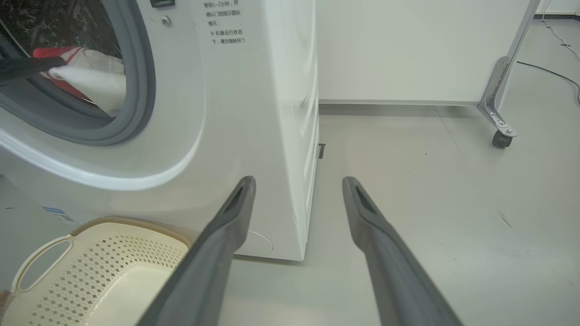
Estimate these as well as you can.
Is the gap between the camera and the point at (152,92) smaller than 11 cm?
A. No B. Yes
A. No
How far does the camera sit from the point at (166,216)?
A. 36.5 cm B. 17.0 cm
A. 36.5 cm
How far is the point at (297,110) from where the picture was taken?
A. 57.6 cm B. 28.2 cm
B. 28.2 cm
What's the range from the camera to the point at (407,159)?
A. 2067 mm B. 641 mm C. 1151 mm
B. 641 mm
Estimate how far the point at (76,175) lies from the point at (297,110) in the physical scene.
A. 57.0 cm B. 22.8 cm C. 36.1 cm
C. 36.1 cm
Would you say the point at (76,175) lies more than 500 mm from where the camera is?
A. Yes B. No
B. No
